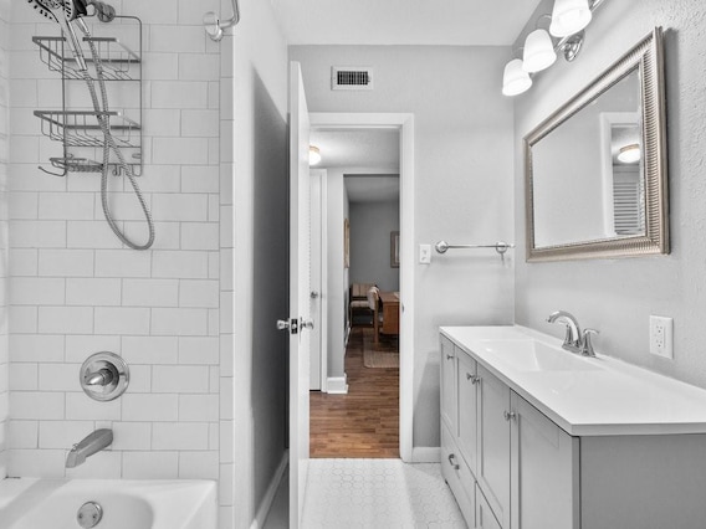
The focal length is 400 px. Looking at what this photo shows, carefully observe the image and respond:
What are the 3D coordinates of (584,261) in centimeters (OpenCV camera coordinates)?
(94, -1, 157)

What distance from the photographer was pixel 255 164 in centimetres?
172

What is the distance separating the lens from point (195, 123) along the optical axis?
54.6 inches

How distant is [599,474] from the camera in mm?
826

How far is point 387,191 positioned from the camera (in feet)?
21.7

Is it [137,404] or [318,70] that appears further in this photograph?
[318,70]

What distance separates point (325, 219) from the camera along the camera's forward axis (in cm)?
358

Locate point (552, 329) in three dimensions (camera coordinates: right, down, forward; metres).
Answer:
(0.94, 0.31, 1.83)

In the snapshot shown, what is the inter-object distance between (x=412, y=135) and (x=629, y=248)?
136 cm

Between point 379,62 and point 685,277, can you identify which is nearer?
point 685,277

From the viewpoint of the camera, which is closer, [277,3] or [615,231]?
[615,231]

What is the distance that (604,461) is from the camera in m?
0.82

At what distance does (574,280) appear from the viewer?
64.7 inches

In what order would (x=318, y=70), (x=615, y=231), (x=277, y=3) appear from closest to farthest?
(x=615, y=231) < (x=277, y=3) < (x=318, y=70)

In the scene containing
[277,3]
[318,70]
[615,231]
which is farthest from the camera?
[318,70]

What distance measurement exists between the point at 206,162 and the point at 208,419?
88 centimetres

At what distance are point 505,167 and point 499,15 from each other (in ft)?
2.56

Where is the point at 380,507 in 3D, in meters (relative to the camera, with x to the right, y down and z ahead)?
(0.14, 1.16, 1.89)

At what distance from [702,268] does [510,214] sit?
4.33 ft

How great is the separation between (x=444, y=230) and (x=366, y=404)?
1708 mm

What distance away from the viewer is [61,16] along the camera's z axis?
105 cm

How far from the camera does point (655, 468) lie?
819 millimetres

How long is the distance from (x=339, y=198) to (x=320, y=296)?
0.97m
